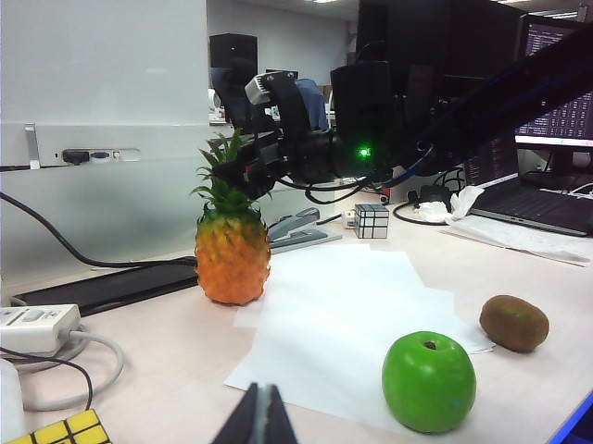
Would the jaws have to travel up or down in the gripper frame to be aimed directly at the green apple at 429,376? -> Down.
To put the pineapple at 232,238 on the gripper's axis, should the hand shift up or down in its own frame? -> Down.
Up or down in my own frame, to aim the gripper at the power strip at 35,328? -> Down.
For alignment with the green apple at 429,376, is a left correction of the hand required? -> No.
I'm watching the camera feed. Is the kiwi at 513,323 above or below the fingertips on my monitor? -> Above.
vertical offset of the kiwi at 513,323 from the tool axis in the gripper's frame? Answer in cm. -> 24.0 centimetres down.
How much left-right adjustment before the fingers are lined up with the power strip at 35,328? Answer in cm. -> 25.8 centimetres to the left.
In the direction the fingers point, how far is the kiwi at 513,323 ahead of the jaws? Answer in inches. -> 11.4 inches.
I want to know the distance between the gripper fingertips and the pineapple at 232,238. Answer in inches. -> 17.0 inches.
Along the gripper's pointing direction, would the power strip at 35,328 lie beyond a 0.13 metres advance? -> Yes.
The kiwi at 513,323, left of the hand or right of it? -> Right.
